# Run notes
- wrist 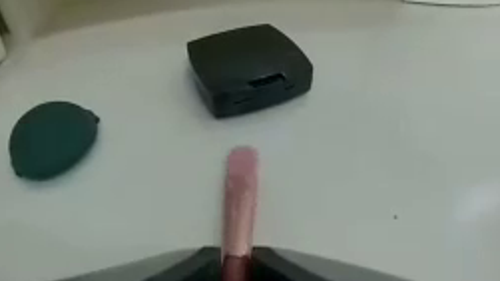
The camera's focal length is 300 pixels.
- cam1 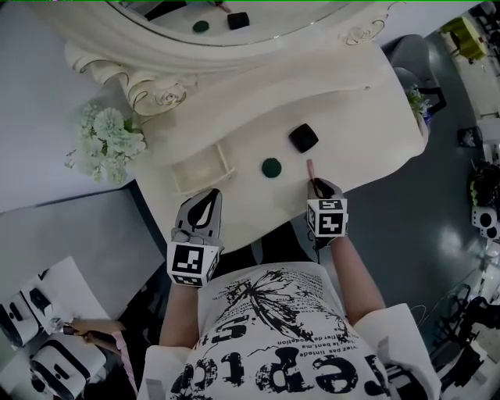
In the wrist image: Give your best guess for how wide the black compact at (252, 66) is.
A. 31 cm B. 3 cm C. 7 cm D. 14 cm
C. 7 cm
